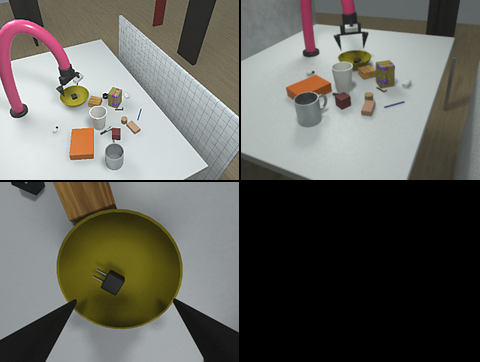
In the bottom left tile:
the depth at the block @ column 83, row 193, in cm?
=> ~14.1 cm
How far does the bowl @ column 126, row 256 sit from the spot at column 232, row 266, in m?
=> ~0.175 m
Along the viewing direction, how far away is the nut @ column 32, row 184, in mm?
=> ~157 mm
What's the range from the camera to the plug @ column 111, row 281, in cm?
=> ~17.8 cm
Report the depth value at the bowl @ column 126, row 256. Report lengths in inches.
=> ~7.4 in
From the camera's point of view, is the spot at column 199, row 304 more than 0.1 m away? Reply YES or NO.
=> YES
